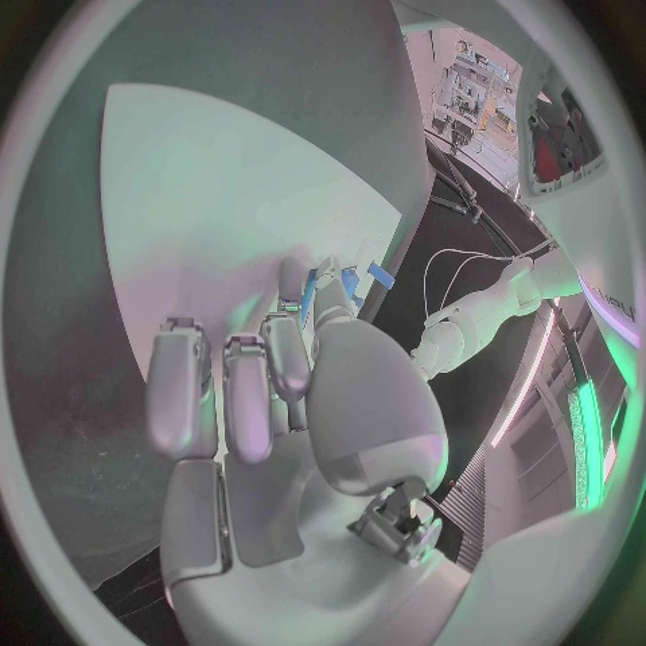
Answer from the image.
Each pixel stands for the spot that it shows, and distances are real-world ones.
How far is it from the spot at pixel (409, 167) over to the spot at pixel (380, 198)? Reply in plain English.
Roughly 0.115 m in a straight line.
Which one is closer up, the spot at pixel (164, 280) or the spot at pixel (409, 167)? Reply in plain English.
The spot at pixel (164, 280) is nearer the lens.
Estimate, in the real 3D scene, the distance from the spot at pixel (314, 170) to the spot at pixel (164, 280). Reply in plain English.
It comes to 0.098 m.
